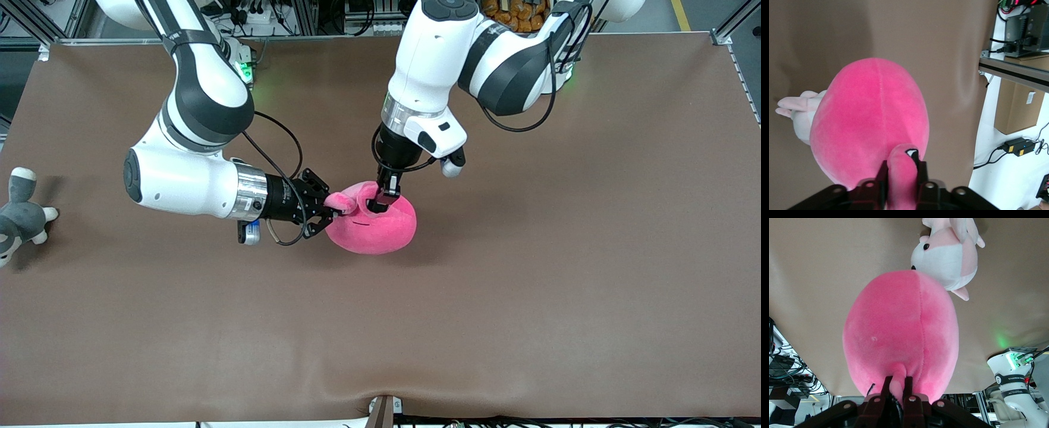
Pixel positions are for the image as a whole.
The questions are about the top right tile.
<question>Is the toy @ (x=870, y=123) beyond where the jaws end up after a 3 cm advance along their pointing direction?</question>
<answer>no</answer>
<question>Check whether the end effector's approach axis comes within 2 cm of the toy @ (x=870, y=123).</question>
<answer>no</answer>
